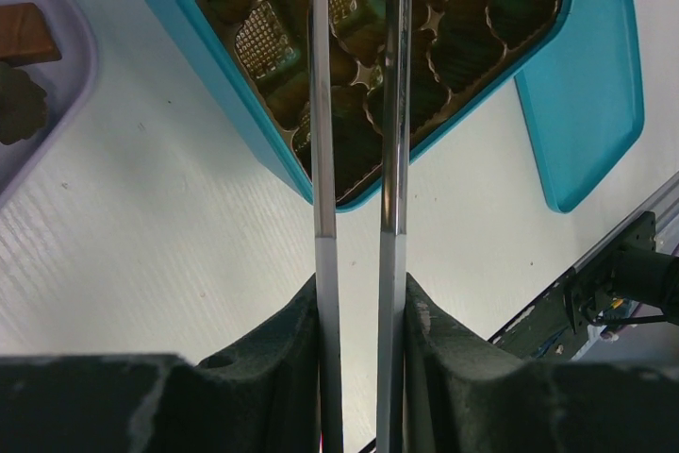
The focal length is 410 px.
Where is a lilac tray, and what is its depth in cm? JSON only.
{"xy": [65, 75], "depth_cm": 17.7}
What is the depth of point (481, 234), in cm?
36.0
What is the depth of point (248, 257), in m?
0.245
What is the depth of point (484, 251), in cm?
36.6
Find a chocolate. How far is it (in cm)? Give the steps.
Pixel: (4, 108)
Edge pixels: (4, 63), (4, 143)
Size in pixels = 143 - 63 = 80 px
True size ~ 3.0 cm
Distance = focal length * true size / size in pixels = 410 * 3.0 / 80 = 15.4 cm
